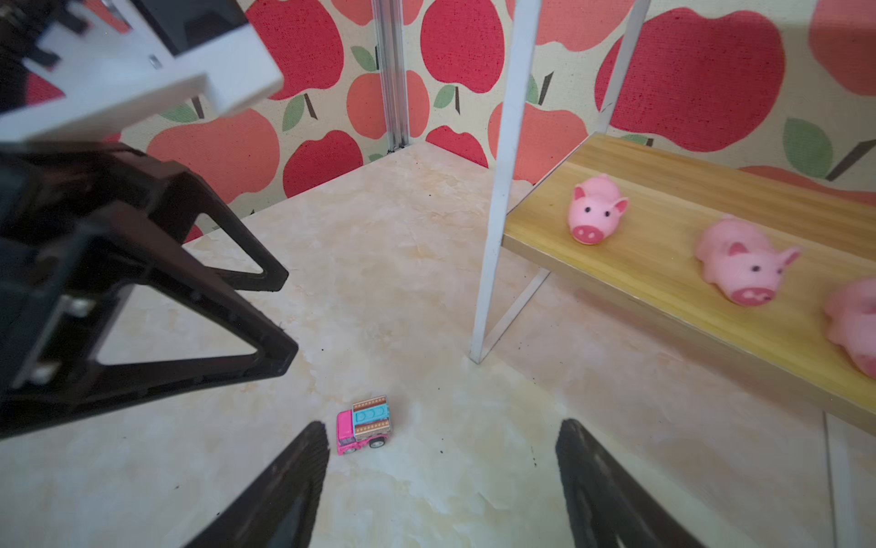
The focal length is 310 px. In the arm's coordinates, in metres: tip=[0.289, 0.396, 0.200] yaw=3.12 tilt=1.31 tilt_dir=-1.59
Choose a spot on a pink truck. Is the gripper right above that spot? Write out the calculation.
Pink truck: pixel (363, 423)
Spot straight below the gripper: (441, 547)
Offset right in the picture ≈ -0.062 m
Offset up in the picture ≈ 0.067 m
Picture right, in the arm's axes = (cos(yaw), sin(yaw)) = (cos(3.12), sin(3.12)) = (-1.000, 0.022)
Picture up, in the arm's axes = (-sin(yaw), cos(yaw)) = (-0.022, -1.000)
Move = offset right * picture right + offset up * picture up = -0.062 * (-1.000, 0.022) + 0.067 * (-0.022, -1.000) = (0.061, -0.068) m
Target = tip + move = (0.289, 0.396) + (0.061, -0.068) = (0.350, 0.328) m
Distance to move = sqrt(0.061^2 + (-0.068)^2) = 0.091 m
Lined up (within 0.02 m)? 0.091 >= 0.02, so no
